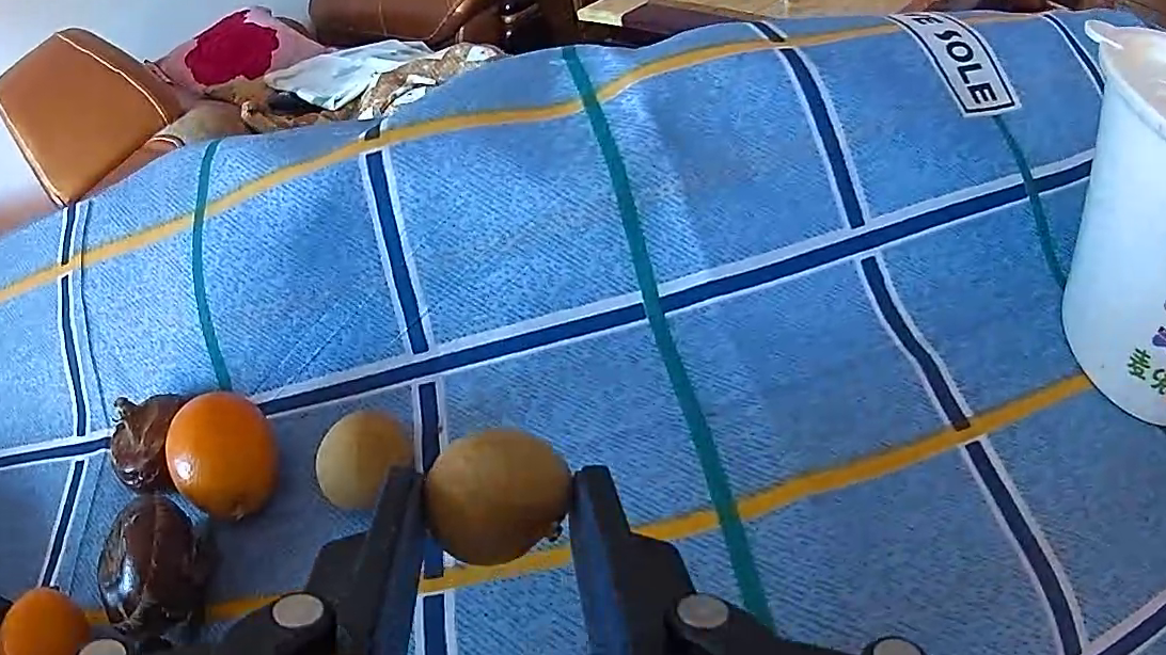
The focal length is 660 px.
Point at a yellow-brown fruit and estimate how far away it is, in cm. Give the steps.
Position in the image: (499, 485)
Opposite edges: (458, 440), (532, 546)
Apparent size = sqrt((532 - 458)**2 + (546 - 440)**2) = 129 px
True size ~ 2.3 cm
Depth = focal length * true size / apparent size = 660 * 2.3 / 129 = 11.8 cm
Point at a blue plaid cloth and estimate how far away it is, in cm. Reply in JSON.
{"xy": [760, 273], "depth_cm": 20.5}
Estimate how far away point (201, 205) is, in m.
0.240
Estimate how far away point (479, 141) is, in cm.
22.0
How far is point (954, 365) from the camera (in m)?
0.168
